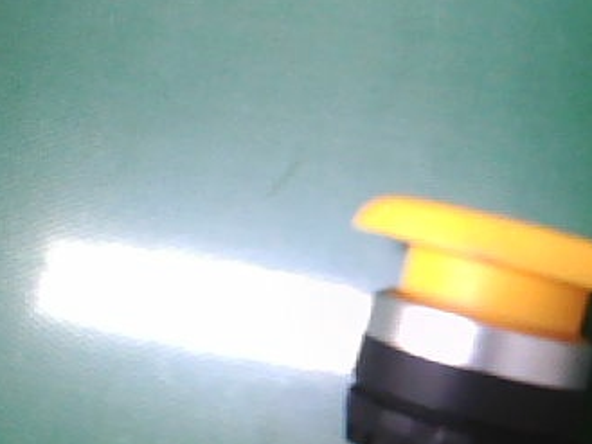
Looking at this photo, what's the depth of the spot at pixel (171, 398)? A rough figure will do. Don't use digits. one hundred thirty-four millimetres
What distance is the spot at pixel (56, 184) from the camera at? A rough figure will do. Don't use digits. one hundred forty-three millimetres
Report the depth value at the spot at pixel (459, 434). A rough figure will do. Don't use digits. ninety-two millimetres
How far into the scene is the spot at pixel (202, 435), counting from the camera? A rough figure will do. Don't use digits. one hundred thirty-two millimetres
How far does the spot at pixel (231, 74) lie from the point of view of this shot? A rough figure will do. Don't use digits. one hundred thirty-nine millimetres
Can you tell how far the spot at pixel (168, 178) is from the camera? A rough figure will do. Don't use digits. one hundred thirty-nine millimetres
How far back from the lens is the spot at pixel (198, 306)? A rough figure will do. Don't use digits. one hundred thirty-five millimetres
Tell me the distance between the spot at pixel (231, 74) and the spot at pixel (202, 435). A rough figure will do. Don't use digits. fifty-five millimetres
